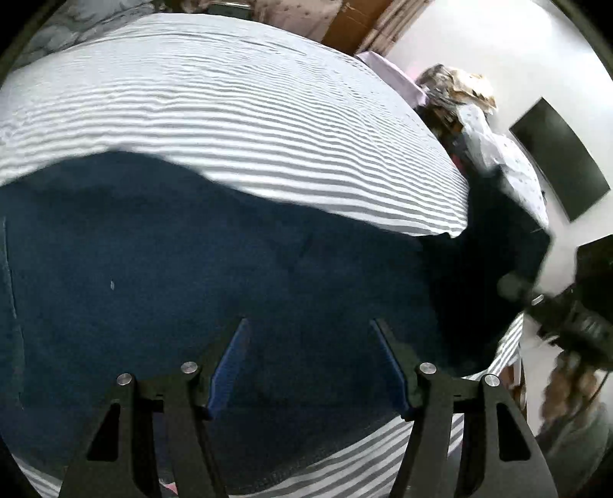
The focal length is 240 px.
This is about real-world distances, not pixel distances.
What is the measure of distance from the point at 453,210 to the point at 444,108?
1810 millimetres

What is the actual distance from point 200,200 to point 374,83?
3.274ft

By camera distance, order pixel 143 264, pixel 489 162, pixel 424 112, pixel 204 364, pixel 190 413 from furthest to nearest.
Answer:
1. pixel 424 112
2. pixel 489 162
3. pixel 143 264
4. pixel 204 364
5. pixel 190 413

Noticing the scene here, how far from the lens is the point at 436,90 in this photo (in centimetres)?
151.2

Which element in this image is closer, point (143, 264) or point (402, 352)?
point (402, 352)

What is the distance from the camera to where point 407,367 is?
0.236ft

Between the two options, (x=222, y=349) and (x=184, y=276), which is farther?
(x=184, y=276)

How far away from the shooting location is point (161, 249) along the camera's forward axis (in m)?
0.135

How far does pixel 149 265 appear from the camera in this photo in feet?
0.418

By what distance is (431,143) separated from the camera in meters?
0.674

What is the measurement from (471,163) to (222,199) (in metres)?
1.932

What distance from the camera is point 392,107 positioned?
661 mm

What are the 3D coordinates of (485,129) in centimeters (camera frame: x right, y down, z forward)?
(139.5, -100.7, 122.5)

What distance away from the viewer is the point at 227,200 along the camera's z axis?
0.177 m

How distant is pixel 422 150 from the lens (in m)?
0.547

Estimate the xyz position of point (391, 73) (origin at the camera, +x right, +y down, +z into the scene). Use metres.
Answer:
(0.887, -1.929, 1.768)

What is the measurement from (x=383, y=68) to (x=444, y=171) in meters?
2.266

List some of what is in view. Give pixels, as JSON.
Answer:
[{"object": "spotted pillow", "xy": [498, 153]}, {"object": "striped bed", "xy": [230, 115]}, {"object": "dark screen", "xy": [559, 161]}]
